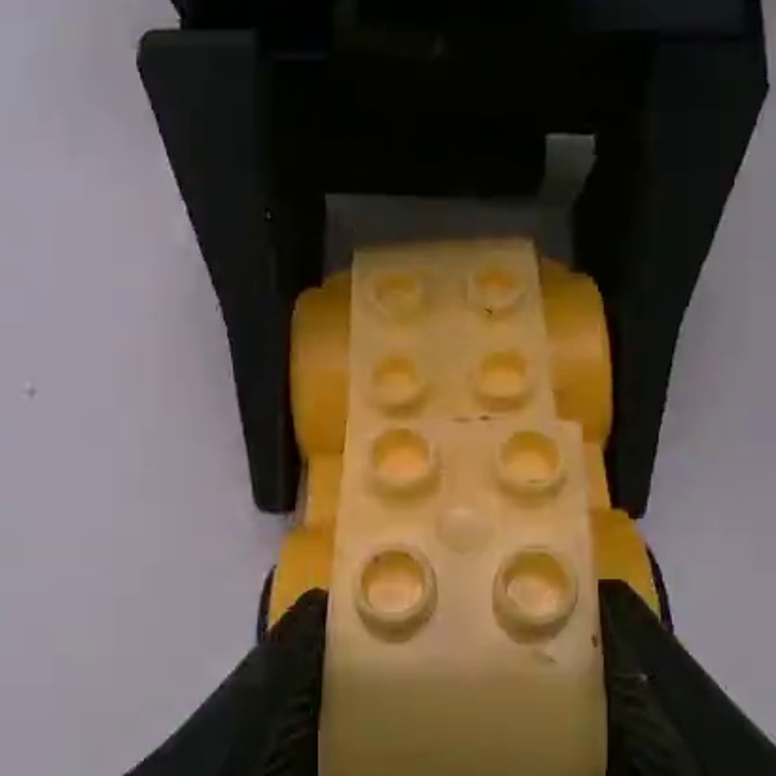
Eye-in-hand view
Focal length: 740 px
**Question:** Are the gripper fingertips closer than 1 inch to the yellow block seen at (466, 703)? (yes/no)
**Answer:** Yes

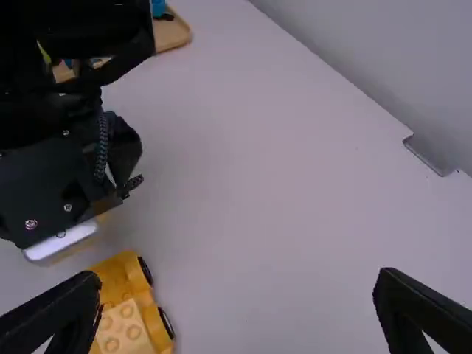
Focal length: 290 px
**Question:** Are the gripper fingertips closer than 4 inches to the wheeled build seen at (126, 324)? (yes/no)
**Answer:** No

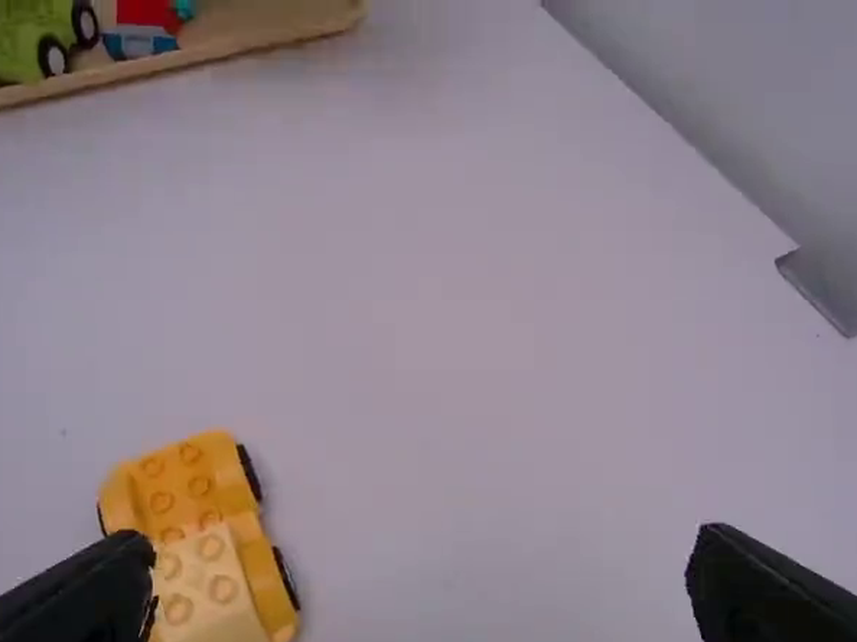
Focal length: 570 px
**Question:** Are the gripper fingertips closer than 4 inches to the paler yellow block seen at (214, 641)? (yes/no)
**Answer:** No

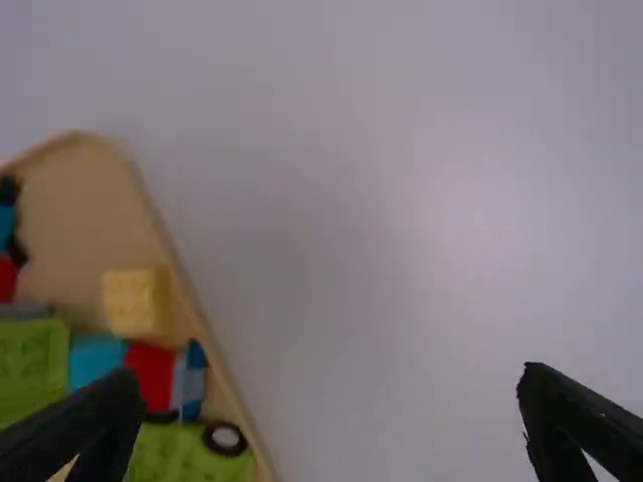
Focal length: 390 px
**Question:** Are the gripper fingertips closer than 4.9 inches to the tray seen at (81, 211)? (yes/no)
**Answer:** No

